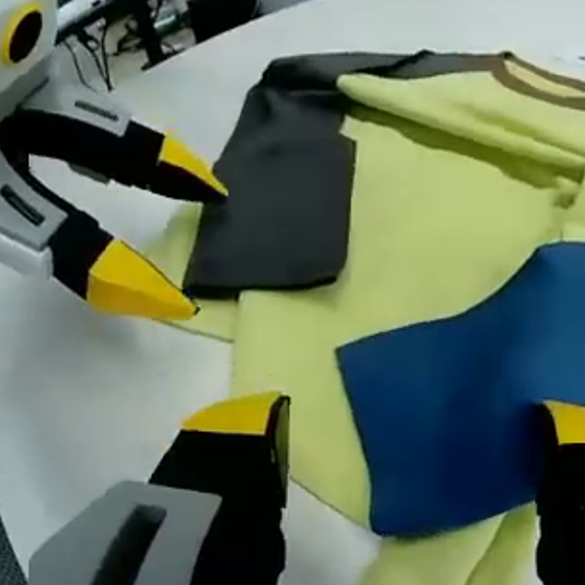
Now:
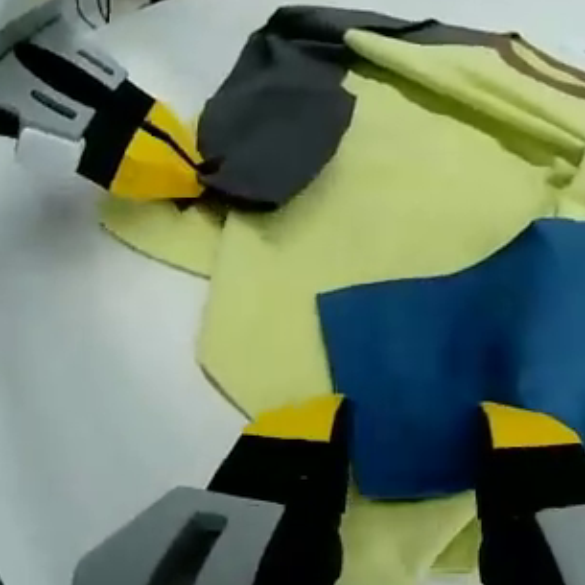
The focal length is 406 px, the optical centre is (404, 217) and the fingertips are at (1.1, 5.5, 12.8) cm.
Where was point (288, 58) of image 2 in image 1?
[286, 111]
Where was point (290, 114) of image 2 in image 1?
[293, 169]
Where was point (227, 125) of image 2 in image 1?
[235, 186]
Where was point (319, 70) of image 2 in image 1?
[317, 119]
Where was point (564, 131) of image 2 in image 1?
[564, 149]
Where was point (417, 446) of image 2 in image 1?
[436, 482]
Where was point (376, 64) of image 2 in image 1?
[372, 107]
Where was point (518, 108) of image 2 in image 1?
[516, 132]
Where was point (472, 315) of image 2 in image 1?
[485, 351]
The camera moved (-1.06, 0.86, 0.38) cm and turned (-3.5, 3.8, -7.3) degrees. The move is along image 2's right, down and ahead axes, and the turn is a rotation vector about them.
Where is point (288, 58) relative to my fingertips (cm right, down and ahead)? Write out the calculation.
Same point in image 1: (286, 111)
Lens distortion: too large to triangulate
Depth ≈ 25.4 cm
Right of the camera ≈ -7.9 cm
Down from the camera ≈ -10.9 cm
From the fingertips = (right, down, depth) - fingertips = (-7.9, -10.9, 25.4) - (1.1, 5.5, 12.8) = (-9.0, -16.4, 12.6) cm
Would closing now pinch that exact spot? no
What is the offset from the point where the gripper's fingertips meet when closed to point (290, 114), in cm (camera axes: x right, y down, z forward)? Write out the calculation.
Same point in image 1: (293, 169)
Lens distortion: too large to triangulate
Depth ≈ 20.9 cm
Right of the camera ≈ -6.2 cm
Down from the camera ≈ -5.6 cm
From the fingertips = (right, down, depth) - fingertips = (-6.2, -5.6, 20.9) - (1.1, 5.5, 12.8) = (-7.3, -11.1, 8.1) cm
Would closing now pinch that exact spot? no
